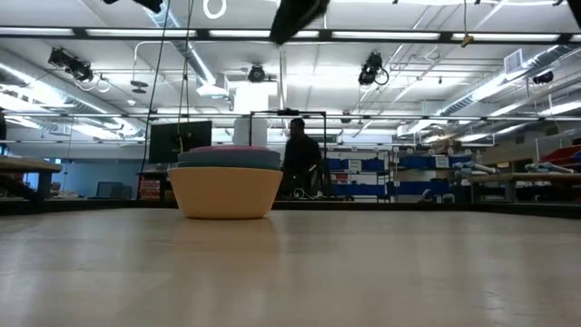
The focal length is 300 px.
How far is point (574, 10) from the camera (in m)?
0.387
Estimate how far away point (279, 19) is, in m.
0.381
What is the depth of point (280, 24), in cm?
38.3
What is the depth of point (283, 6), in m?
0.374
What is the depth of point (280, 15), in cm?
37.8
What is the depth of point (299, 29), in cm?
42.1
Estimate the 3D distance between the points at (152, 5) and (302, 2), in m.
0.250
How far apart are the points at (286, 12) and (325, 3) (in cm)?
9.9
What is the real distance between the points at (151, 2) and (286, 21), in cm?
23.4
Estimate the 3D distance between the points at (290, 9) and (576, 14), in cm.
37.3
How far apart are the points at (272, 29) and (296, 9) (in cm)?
3.9
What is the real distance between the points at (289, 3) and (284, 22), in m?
0.022
